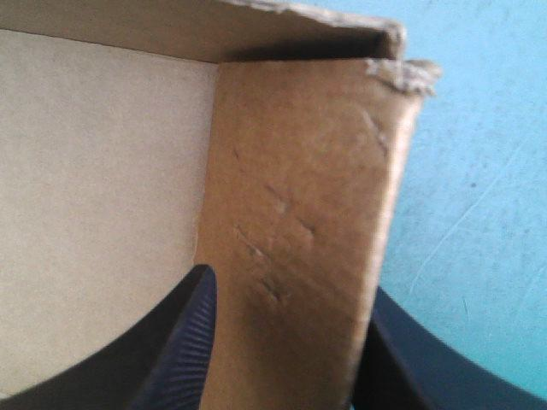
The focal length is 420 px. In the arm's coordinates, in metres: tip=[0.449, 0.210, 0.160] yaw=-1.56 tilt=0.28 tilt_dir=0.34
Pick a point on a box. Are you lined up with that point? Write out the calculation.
Box: at (198, 136)
Where the gripper would land: (276, 296)
Error right in the image ≈ -0.040 m
Error up in the image ≈ 0.046 m
Image right, in the arm's axes = (cos(yaw), sin(yaw)) = (cos(-1.56), sin(-1.56)) = (0.011, -1.000)
Image up, in the arm's axes = (-sin(yaw), cos(yaw)) = (1.000, 0.011)
Move = error right × image right + error up × image up = -0.040 × (0.011, -1.000) + 0.046 × (1.000, 0.011) = (0.046, 0.041) m
Target = tip + move = (0.449, 0.210) + (0.046, 0.041) = (0.495, 0.251) m
Length of the move = √(0.046² + 0.041²) = 0.062 m
Lined up (within 0.02 m)? 0.062 ≥ 0.02, so no
